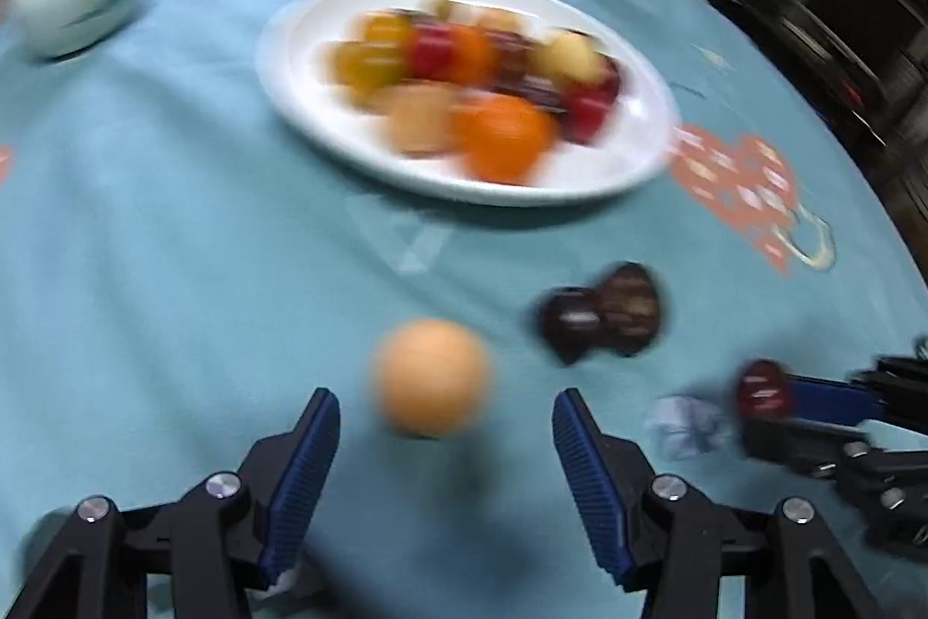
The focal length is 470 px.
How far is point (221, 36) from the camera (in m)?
0.282
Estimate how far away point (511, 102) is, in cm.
21.1
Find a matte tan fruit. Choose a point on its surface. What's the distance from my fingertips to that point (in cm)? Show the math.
Where the fingertips would meet: at (442, 398), depth ≈ 13.1 cm
Matte tan fruit: at (431, 378), depth ≈ 15.1 cm
Forward = object depth − fingertip depth = 15.1 − 13.1 = 2.0 cm
Right of the fingertips ≈ -0.4 cm
Down from the fingertips ≈ -0.2 cm
Straight-line distance = √(forward² + right² + down²) = √(2.0² + (-0.4)² + (-0.2)²) = 2.0 cm
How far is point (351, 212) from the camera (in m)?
0.213
